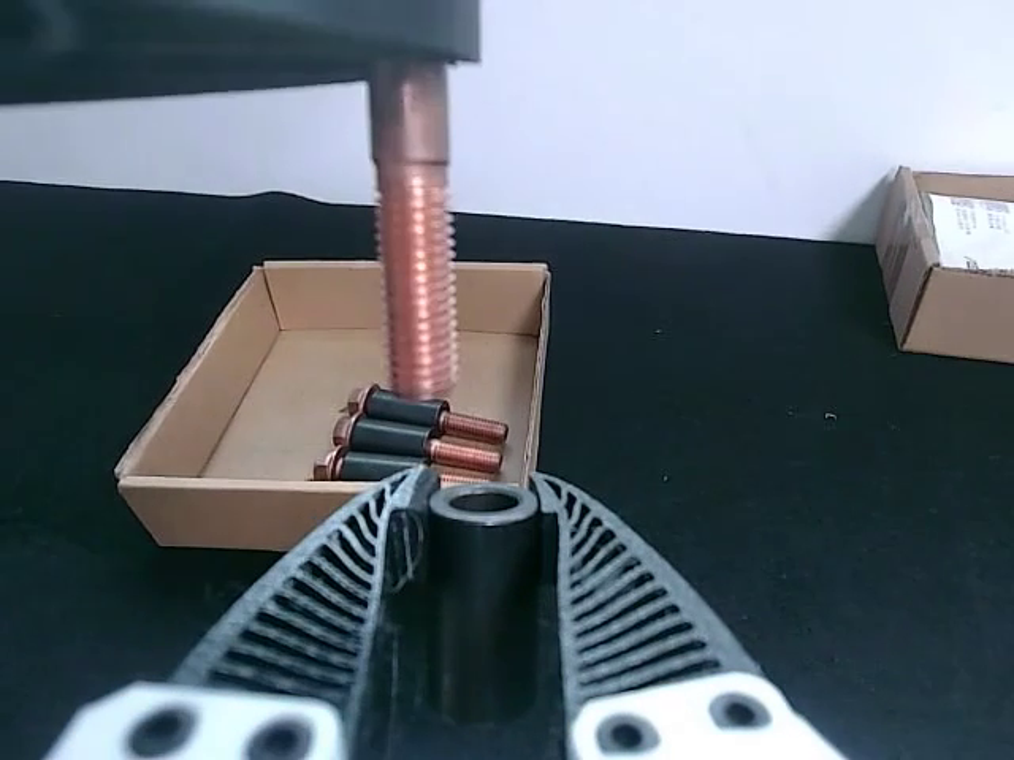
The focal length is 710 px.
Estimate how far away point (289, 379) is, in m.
0.37
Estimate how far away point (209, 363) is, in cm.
33.6
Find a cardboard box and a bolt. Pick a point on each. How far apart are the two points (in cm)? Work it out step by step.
Cardboard box: pixel (259, 426), depth ~ 34.8 cm
Bolt: pixel (371, 399), depth ~ 33.6 cm
Difference in the image plane ~ 5.9 cm
Depth difference = 34.8 - 33.6 = 1.2 cm
Straight-line distance = sqrt(difference in the image plane**2 + depth difference**2) = sqrt(5.9**2 + 1.2**2) = 6.0 cm
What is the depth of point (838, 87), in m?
0.40
